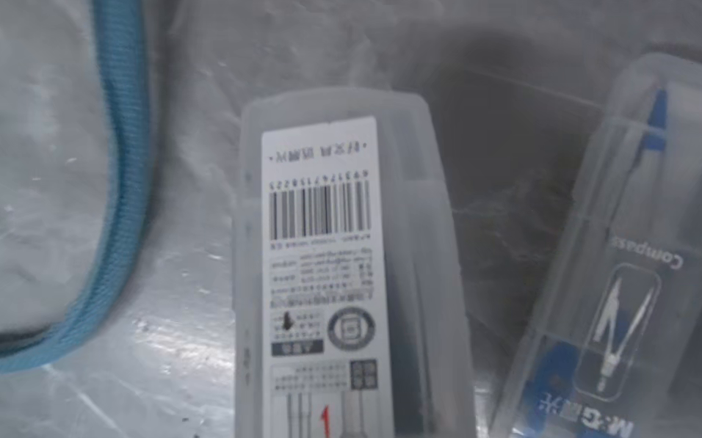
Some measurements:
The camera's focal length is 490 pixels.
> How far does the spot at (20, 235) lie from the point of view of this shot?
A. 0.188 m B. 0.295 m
A. 0.188 m
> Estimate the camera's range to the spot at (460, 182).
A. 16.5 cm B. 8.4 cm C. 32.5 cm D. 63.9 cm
A. 16.5 cm
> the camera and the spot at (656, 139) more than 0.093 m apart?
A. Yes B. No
A. Yes
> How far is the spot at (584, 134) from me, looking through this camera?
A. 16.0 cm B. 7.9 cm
A. 16.0 cm
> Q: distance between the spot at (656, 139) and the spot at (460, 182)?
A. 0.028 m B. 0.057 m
B. 0.057 m
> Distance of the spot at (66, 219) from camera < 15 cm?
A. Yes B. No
B. No
